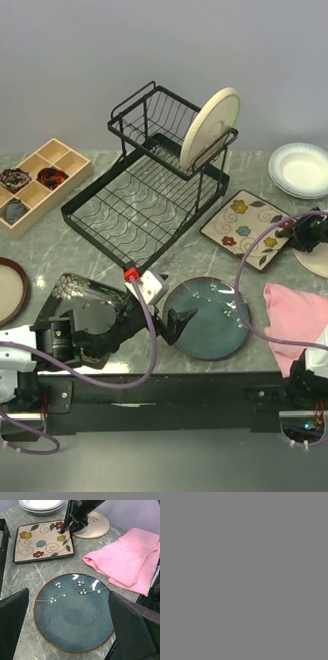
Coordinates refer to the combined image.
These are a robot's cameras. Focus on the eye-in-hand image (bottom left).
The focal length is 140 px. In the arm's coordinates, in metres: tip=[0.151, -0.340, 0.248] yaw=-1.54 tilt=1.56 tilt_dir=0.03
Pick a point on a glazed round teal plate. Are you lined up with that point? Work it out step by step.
Glazed round teal plate: pixel (72, 612)
Going straight down, the gripper lands at: (64, 641)
Error right in the image ≈ 0.018 m
Error up in the image ≈ 0.072 m
Image right, in the arm's axes = (cos(yaw), sin(yaw)) = (cos(-1.54), sin(-1.54)) = (0.031, -1.000)
Image up, in the arm's axes = (-sin(yaw), cos(yaw)) = (1.000, 0.031)
Move = error right · image right + error up · image up = 0.018 · (0.031, -1.000) + 0.072 · (1.000, 0.031) = (0.073, -0.016) m
Target = tip + move = (0.151, -0.340) + (0.073, -0.016) = (0.224, -0.356) m
Distance to move = √(0.073² + (-0.016)²) = 0.075 m
Lined up (within 0.02 m)? 0.075 ≥ 0.02, so no
